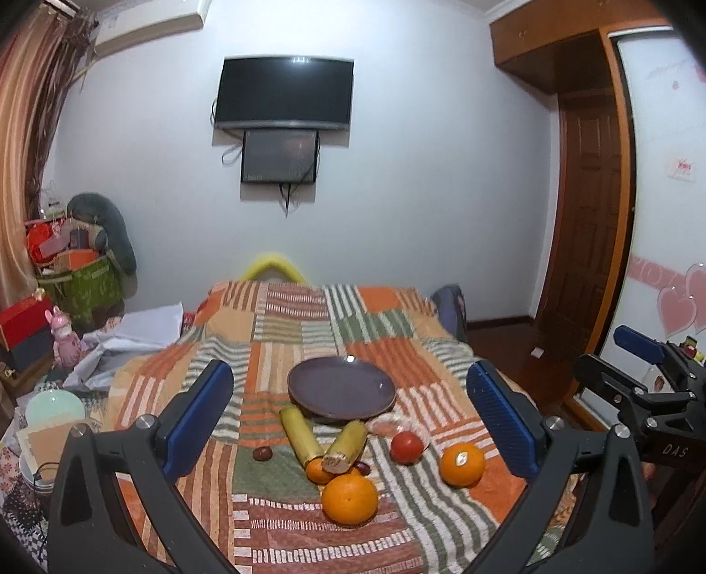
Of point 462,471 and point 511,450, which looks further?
point 462,471

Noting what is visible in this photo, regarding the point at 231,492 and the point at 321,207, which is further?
the point at 321,207

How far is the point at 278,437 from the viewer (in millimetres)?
359

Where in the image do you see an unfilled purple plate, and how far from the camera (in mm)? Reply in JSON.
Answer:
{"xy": [342, 387], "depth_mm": 495}

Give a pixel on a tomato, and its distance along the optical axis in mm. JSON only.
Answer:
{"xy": [406, 447], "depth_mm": 332}

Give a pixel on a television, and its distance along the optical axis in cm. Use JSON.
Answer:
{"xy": [282, 92], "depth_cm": 117.2}

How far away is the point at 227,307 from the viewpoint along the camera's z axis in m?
0.68

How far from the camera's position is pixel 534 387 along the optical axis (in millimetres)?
1322

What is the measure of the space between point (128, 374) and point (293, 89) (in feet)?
4.74

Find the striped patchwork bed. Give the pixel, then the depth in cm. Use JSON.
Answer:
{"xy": [276, 348], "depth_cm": 60.9}

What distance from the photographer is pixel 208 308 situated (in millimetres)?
740

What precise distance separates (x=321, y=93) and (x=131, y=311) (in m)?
1.74

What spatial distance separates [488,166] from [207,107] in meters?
1.79

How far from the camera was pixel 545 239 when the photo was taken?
1.91 metres

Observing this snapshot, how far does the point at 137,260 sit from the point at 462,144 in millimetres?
2143

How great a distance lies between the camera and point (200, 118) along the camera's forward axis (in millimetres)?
1171

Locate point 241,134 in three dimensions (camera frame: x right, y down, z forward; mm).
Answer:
(-601, -815, 1264)

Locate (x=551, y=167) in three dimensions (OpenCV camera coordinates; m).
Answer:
(1.634, -0.970, 1.729)

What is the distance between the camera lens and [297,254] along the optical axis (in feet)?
5.08

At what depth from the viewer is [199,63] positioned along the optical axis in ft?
3.41

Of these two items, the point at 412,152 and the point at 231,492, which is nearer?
the point at 231,492
